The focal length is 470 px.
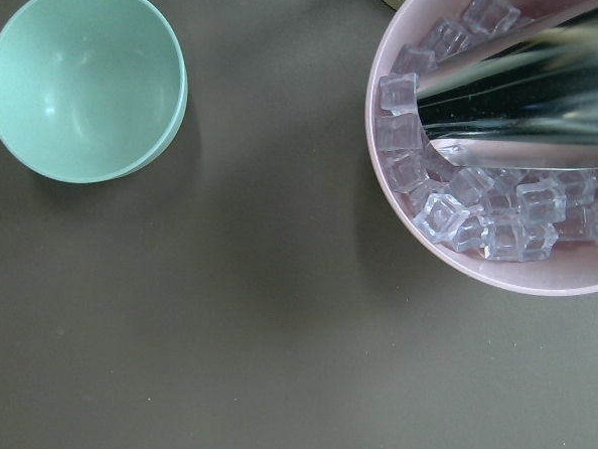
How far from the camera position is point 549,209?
0.286 meters

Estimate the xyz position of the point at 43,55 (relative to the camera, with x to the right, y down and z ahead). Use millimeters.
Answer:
(-181, -120, 332)

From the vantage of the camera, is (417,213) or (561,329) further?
(561,329)

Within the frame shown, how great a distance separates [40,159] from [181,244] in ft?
0.363

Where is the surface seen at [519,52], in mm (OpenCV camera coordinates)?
(123, -96, 255)

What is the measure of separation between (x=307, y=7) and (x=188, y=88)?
11.1 cm

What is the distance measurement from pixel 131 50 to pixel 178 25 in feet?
0.143

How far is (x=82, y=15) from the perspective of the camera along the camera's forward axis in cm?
32.4

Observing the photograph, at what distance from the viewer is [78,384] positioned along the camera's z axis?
1.175 ft

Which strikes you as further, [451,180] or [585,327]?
[585,327]

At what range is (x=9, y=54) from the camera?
315 mm

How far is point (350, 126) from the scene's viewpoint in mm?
352

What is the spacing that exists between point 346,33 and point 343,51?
1.4 centimetres

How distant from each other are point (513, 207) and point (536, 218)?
0.015 metres

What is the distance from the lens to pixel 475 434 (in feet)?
1.116

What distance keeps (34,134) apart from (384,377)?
0.997 ft

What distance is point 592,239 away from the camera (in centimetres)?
28.7

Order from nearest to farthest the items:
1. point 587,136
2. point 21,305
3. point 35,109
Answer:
point 587,136 → point 35,109 → point 21,305

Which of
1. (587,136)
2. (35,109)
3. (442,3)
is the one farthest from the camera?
(35,109)

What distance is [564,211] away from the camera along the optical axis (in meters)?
0.285

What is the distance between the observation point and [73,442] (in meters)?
0.357

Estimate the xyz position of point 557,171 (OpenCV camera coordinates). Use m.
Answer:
(0.159, -0.033, 0.283)

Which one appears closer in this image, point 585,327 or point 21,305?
point 585,327
